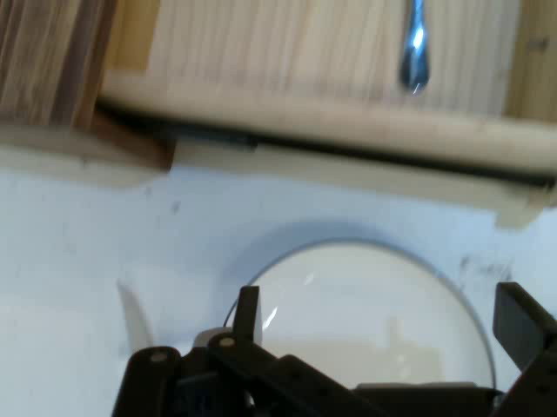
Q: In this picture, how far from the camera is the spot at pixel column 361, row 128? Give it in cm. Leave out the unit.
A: 29.2
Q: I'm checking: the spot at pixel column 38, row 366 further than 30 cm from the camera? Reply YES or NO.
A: YES
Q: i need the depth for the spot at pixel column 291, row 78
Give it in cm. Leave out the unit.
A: 38.6
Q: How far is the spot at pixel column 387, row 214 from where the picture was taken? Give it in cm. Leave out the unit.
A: 38.3
